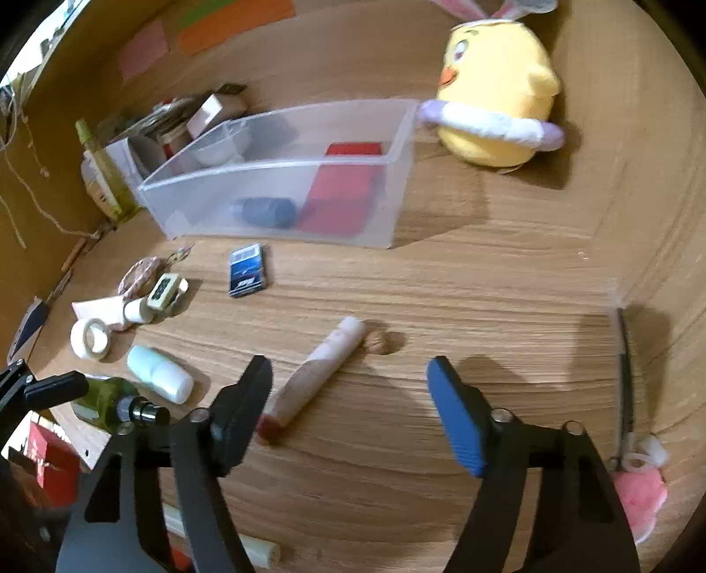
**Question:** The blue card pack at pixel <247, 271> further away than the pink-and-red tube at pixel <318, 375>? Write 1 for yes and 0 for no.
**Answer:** 1

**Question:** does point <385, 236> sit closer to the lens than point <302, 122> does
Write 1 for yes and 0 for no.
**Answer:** 1

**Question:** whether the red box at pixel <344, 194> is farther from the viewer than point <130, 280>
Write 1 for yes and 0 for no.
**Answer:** 0

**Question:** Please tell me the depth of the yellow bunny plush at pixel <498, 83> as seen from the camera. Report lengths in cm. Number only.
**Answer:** 15.5

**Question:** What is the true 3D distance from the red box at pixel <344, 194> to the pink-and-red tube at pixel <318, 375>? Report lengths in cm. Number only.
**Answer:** 10.9

